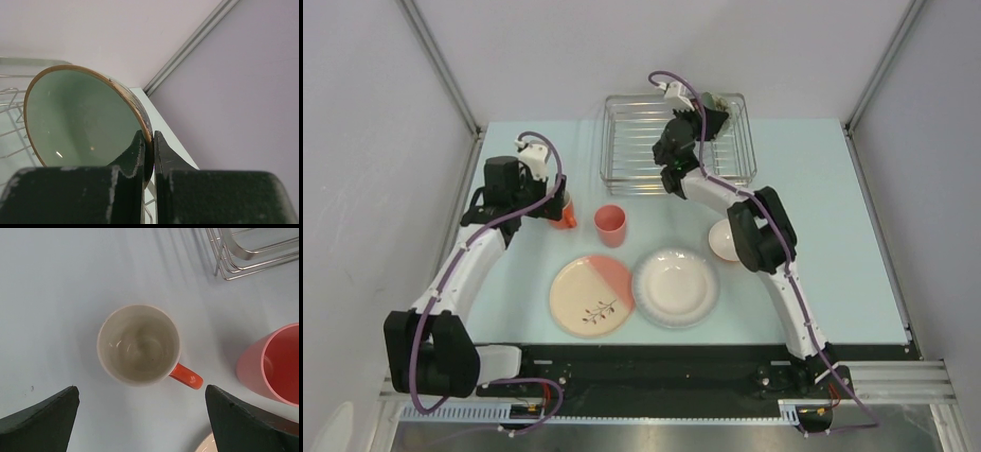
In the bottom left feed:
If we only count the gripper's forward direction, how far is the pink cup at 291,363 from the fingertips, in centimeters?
The approach depth from the fingertips to the pink cup at 291,363 is about 8.5 cm.
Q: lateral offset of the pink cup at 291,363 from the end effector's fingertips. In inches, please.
To be in line with the pink cup at 291,363, the fingertips should slide 7.1 in to the right.
